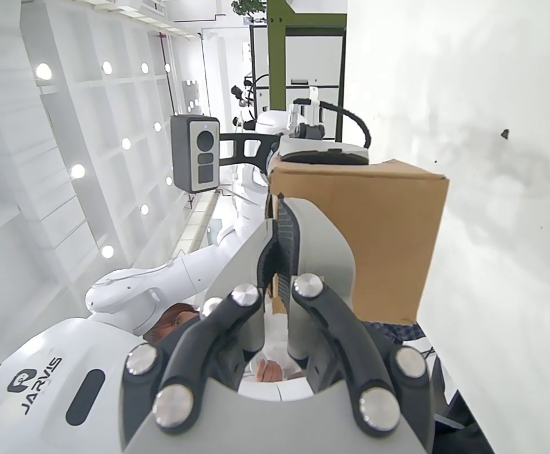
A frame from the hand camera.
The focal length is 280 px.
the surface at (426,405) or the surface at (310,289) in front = surface at (426,405)
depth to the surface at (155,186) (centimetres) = 589.0
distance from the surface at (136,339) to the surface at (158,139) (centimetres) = 642.9
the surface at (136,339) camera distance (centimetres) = 45.0
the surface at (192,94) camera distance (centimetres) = 638.3
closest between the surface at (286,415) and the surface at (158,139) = surface at (286,415)
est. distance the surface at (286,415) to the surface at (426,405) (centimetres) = 3.3
